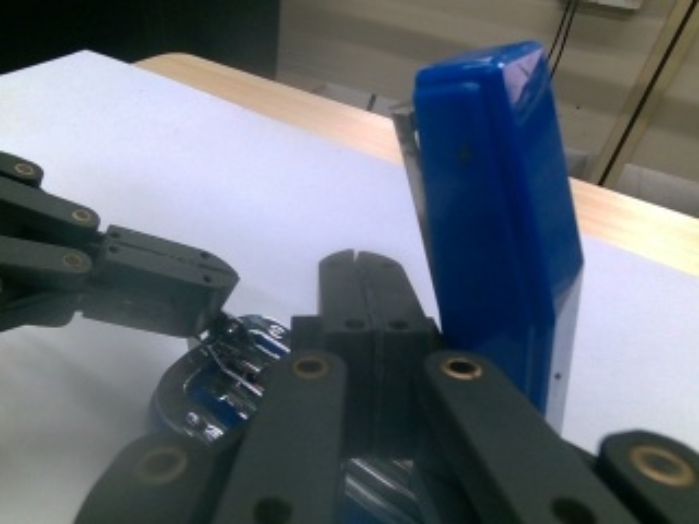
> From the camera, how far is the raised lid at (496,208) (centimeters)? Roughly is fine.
7
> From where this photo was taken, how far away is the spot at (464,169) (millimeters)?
72
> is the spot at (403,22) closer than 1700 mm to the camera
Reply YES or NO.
YES
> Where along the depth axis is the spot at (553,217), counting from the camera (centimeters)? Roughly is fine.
8
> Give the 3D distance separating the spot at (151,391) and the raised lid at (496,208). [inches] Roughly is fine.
6
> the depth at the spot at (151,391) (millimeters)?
164
